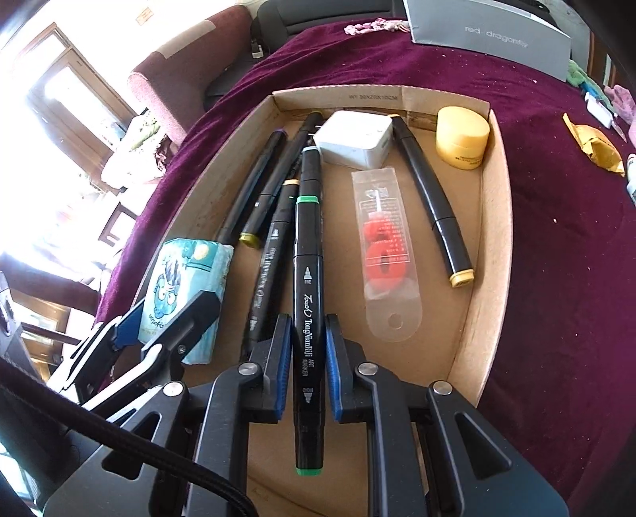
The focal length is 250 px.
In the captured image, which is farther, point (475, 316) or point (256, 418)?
point (475, 316)

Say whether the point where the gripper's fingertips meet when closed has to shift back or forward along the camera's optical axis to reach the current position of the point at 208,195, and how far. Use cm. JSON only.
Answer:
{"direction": "forward", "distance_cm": 5.1}

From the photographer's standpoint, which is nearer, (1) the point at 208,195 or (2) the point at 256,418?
(2) the point at 256,418

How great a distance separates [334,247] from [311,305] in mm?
49

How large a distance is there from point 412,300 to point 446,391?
2.10 inches

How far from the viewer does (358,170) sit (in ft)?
0.54

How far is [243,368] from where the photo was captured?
78mm

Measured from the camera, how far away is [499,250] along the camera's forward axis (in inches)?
3.59

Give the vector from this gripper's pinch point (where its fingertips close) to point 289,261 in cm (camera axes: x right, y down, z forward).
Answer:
(-1.1, -3.6, 1.7)

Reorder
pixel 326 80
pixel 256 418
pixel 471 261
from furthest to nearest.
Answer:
1. pixel 326 80
2. pixel 471 261
3. pixel 256 418

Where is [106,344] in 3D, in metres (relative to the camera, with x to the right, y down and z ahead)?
(-0.130, 0.054, 0.114)

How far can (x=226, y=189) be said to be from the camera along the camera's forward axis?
192 millimetres

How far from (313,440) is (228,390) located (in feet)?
0.17

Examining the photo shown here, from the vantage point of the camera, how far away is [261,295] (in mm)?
132

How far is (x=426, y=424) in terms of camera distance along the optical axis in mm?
60

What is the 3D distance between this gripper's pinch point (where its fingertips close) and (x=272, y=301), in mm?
24

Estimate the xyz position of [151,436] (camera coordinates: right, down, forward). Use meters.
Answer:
(-0.048, 0.054, 0.050)

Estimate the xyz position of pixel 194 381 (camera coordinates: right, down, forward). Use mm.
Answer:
(-76, 83, 142)

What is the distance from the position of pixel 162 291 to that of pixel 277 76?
301 mm

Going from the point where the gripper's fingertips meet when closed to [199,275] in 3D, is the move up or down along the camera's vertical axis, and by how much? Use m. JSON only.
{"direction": "up", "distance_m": 0.028}

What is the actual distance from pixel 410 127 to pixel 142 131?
212.6 centimetres

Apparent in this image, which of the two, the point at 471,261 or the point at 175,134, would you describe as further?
the point at 175,134

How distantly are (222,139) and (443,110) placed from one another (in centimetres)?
23.5

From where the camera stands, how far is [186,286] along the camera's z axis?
128 mm

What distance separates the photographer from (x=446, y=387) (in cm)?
6.4

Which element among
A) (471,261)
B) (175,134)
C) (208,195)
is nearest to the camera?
(471,261)

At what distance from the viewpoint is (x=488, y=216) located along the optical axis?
114mm
